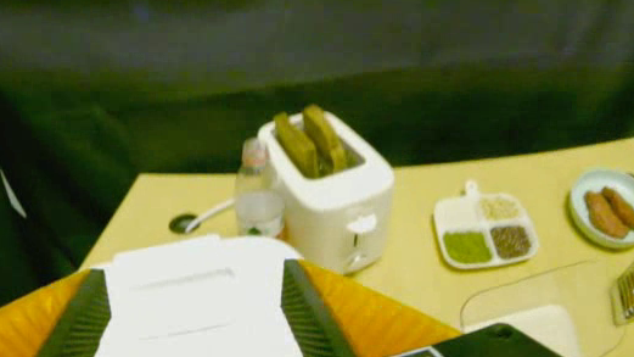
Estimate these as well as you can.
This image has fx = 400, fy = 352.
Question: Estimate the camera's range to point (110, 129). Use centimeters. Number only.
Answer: 58.7

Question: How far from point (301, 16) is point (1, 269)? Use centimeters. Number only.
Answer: 82.9

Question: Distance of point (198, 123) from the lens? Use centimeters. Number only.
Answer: 61.5

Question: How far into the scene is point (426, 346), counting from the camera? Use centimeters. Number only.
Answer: 9.6

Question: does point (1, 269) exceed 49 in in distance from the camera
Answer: No

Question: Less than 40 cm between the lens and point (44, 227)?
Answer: No

